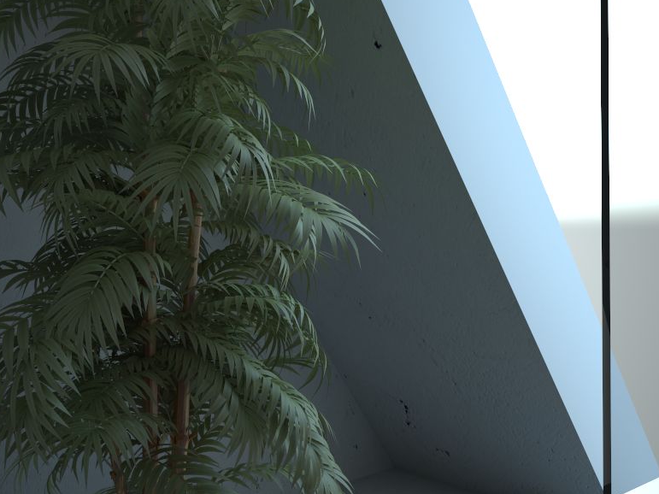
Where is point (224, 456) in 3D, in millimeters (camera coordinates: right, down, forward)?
(-409, 814, 2961)

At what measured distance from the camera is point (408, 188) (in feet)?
7.55

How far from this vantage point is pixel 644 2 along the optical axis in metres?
0.47

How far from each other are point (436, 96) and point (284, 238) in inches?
41.8

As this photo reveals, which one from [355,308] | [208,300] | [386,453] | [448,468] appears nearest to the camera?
[208,300]

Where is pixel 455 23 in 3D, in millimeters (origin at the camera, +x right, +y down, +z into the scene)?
(351, -625, 2111)

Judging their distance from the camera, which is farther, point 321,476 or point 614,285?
point 321,476

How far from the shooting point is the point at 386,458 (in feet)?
11.8

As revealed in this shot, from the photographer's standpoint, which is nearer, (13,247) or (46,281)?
(46,281)

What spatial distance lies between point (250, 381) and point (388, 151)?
1.06m

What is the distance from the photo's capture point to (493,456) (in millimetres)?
3000

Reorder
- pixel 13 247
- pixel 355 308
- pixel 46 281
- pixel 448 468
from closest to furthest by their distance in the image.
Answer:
pixel 46 281 → pixel 13 247 → pixel 355 308 → pixel 448 468

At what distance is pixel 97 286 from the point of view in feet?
4.56

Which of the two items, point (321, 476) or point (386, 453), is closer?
point (321, 476)

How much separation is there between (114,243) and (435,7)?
1110mm

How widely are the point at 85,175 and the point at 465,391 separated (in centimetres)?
193

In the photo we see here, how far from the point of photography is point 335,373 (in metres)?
3.35

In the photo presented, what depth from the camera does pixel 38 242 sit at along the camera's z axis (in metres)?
2.45

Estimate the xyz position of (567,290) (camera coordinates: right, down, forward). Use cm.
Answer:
(78, 14, 252)

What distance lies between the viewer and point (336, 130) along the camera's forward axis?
7.67ft

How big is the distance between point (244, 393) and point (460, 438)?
1867 millimetres

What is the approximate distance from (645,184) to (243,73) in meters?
1.04

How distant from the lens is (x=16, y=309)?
4.21ft
